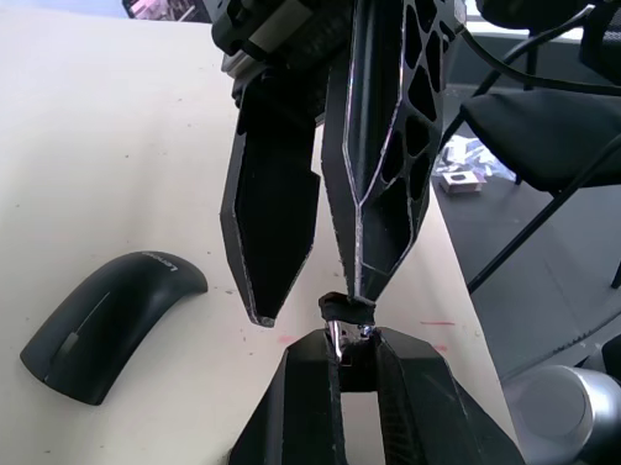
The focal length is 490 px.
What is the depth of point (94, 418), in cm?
24.3
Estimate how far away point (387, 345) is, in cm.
8.5
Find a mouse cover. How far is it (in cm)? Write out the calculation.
Position in the image: (110, 322)
Opposite edges: (49, 386), (173, 255)
Span in pixels = √((173 - 49)² + (386 - 255)²) = 180 px
Real span ≈ 9.9 cm
Depth = focal length · real span / span in pixels = 490 · 9.9 / 180 = 26.9 cm
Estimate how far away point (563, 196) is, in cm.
113.7
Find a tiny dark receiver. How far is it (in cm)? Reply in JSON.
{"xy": [342, 322], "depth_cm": 9.5}
